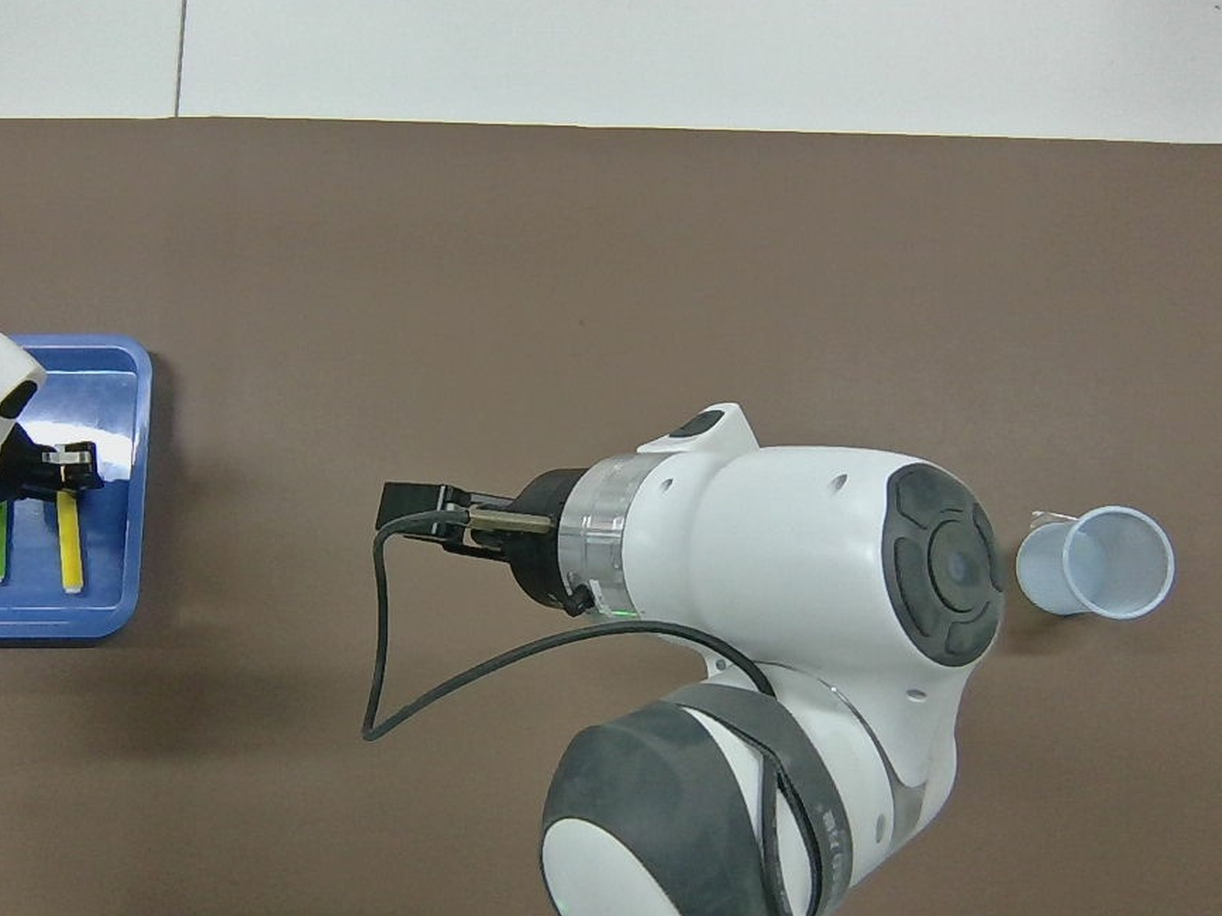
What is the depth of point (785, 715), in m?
0.358
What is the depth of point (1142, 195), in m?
0.933
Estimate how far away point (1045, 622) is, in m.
0.869
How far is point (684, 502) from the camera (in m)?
0.396
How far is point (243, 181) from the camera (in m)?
0.925
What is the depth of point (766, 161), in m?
0.933
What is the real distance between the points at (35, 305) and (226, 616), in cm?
34.5
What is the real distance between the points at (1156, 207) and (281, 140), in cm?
84.4
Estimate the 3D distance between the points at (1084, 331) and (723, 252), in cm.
34.9
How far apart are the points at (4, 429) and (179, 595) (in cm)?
22.5
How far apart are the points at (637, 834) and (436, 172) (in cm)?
75.9
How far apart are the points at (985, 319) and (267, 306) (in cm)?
67.9
